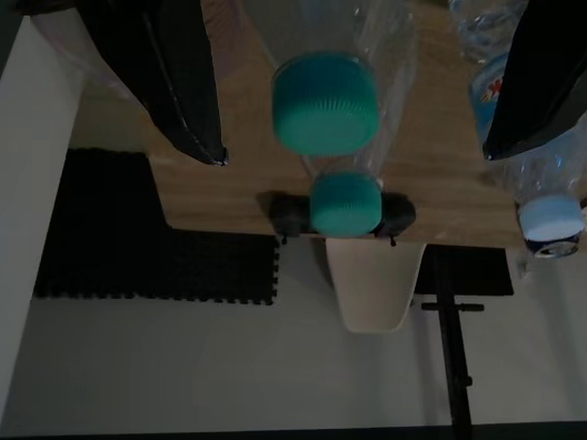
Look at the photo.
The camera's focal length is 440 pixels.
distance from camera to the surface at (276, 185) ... 600 millimetres
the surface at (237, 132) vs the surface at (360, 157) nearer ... The surface at (360, 157)
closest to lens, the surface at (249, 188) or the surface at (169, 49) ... The surface at (169, 49)
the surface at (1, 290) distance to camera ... 384 millimetres
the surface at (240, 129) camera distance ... 485 millimetres
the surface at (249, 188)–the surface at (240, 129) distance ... 132 millimetres
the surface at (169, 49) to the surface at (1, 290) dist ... 396 millimetres
